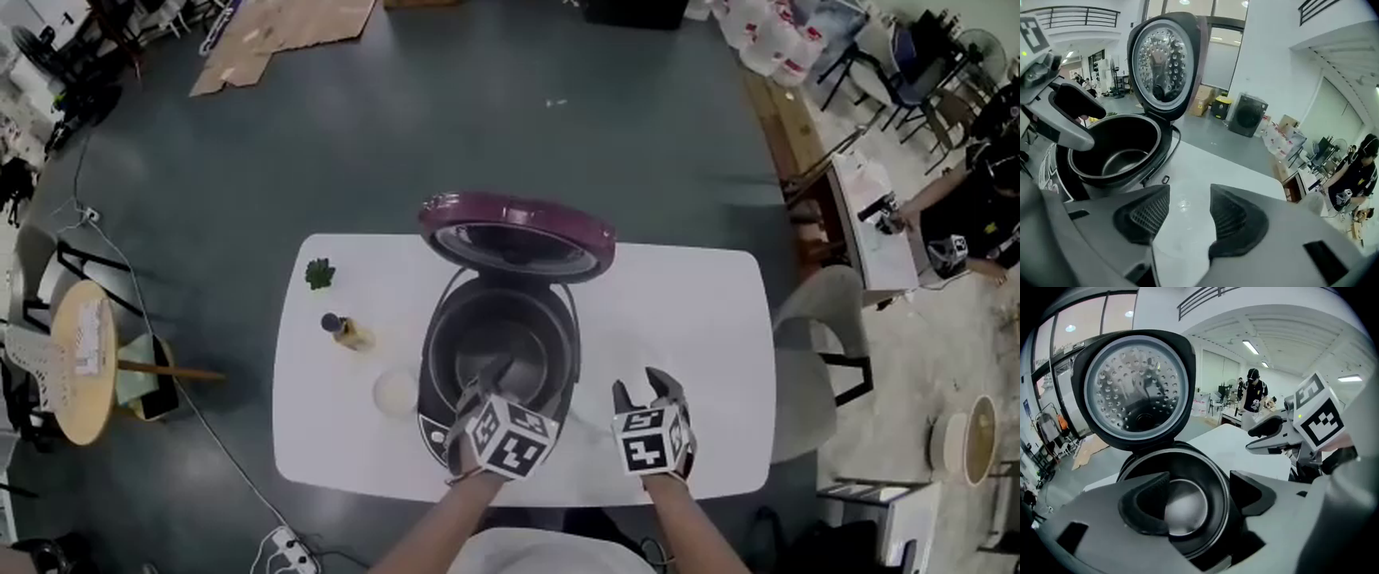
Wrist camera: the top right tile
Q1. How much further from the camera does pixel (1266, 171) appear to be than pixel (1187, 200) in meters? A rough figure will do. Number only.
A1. 1.2

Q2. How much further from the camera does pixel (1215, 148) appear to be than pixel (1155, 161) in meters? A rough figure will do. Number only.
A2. 1.5

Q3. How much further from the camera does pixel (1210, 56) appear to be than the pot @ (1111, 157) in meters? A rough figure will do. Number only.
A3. 1.9

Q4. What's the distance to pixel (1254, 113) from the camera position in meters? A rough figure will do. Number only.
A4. 1.9

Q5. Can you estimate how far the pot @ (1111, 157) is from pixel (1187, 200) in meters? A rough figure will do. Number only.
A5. 0.3

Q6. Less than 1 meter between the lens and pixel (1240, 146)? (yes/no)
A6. No.

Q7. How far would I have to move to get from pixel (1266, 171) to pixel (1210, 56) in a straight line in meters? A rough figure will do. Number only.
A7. 3.1

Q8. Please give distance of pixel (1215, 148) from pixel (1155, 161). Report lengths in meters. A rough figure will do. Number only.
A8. 1.6

